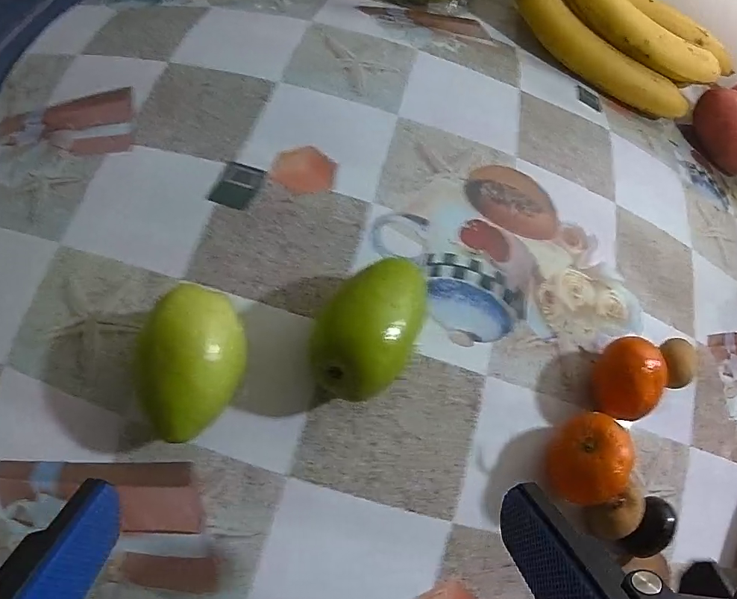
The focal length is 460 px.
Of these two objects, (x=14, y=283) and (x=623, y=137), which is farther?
(x=623, y=137)

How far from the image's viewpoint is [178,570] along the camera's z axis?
134 mm

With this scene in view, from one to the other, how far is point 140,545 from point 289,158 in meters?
0.18

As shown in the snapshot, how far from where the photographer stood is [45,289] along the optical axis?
0.17m

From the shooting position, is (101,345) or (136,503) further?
(101,345)

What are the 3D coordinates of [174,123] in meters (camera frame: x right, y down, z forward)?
(-0.095, -0.093, 0.207)

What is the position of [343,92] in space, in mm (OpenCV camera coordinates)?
(-11, -112, 230)

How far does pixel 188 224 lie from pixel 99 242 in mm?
42

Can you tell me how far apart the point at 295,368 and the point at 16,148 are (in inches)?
7.92

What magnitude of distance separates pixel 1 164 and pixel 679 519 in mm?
409

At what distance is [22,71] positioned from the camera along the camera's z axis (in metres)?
0.21

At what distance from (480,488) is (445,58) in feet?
0.79

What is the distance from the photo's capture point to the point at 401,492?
162mm

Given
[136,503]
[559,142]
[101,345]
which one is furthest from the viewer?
[559,142]

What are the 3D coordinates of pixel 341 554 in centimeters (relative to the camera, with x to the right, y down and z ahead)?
(-0.8, 9.3, 14.8)

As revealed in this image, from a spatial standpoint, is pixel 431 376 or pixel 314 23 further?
pixel 314 23

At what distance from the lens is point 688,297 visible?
8.90 inches

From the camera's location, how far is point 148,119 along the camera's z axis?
206 mm

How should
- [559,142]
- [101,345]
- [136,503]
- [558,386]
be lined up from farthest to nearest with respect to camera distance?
[559,142] → [558,386] → [101,345] → [136,503]

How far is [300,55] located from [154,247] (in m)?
0.14

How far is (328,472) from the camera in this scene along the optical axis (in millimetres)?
160

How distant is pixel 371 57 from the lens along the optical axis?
244 mm

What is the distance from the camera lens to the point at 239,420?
0.16 metres
